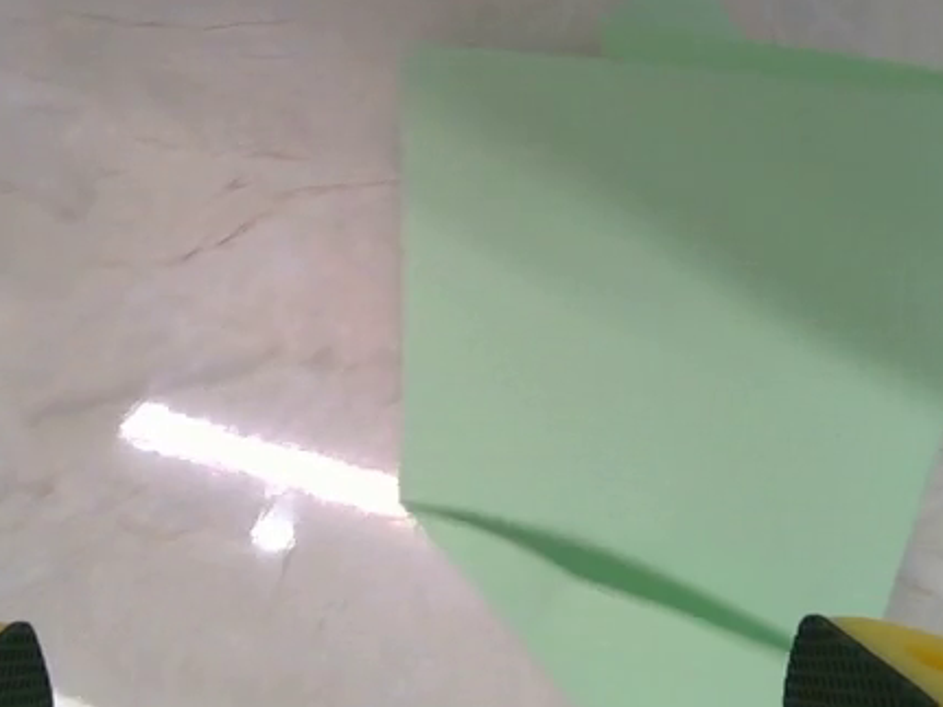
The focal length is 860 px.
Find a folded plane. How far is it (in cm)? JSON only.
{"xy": [699, 381], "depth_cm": 17.7}
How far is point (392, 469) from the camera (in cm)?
19.2
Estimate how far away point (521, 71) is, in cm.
16.6
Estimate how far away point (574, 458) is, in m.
0.185
